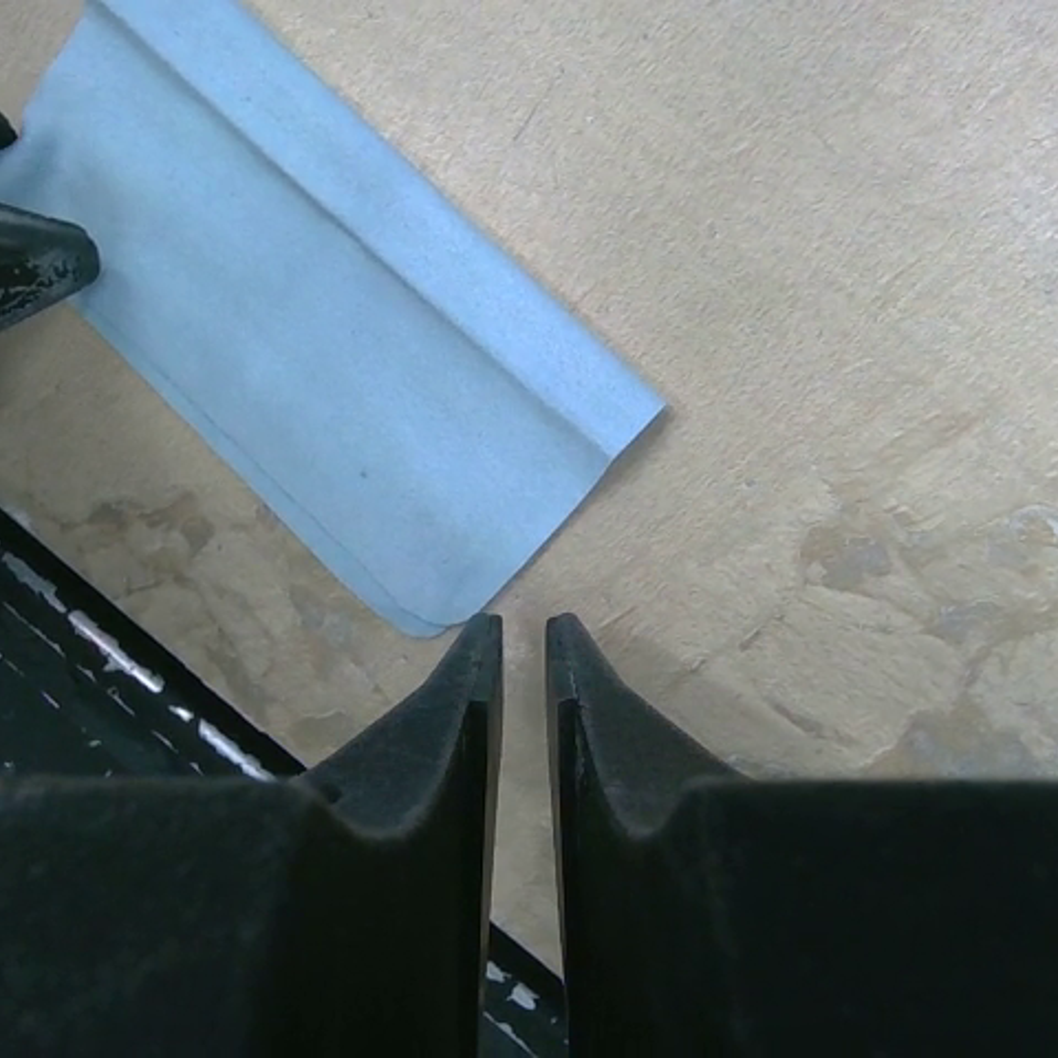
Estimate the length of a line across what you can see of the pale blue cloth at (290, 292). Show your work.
True span ≈ 13.8 cm
Endpoints: (50, 68), (550, 535)
Span in pixels = √((550 − 50)² + (535 − 68)²) = 684 px
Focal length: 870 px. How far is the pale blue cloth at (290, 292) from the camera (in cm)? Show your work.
Distance from the camera = focal length × true span / span in pixels = 870 × 13.8 / 684 = 17.6 cm
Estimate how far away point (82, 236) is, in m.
0.165
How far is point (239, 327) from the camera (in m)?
0.173
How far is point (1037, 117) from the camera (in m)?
0.143
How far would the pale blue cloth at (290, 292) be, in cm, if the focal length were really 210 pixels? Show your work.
Distance from the camera = focal length × true span / span in pixels = 210 × 13.8 / 684 = 4.2 cm
